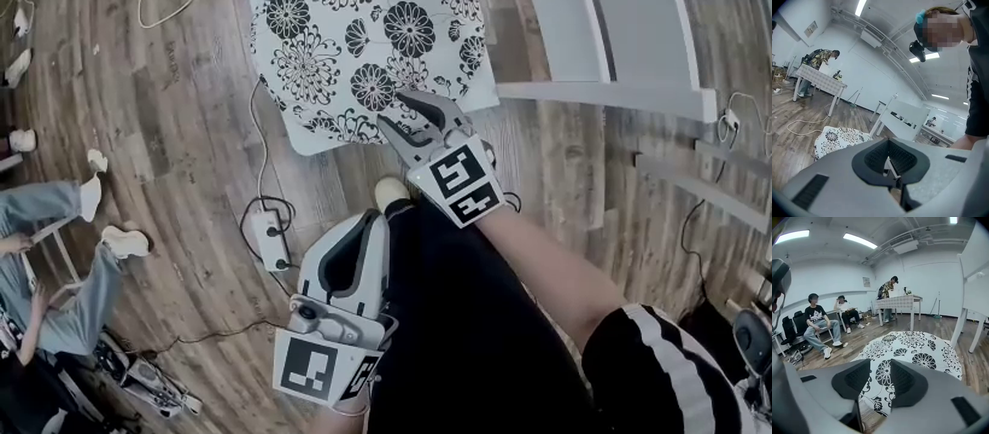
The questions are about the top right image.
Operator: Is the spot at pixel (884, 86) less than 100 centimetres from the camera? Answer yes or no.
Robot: no
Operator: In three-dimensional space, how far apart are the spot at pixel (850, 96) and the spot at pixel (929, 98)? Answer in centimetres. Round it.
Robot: 607 centimetres
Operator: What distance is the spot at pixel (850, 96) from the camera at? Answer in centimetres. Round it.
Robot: It's roughly 283 centimetres from the lens.
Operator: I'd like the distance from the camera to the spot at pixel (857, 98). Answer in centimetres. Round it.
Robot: Its depth is about 299 centimetres.
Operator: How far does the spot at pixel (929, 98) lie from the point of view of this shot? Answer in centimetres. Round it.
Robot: About 474 centimetres from the camera.
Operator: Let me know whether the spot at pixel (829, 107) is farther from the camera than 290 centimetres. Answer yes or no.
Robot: no
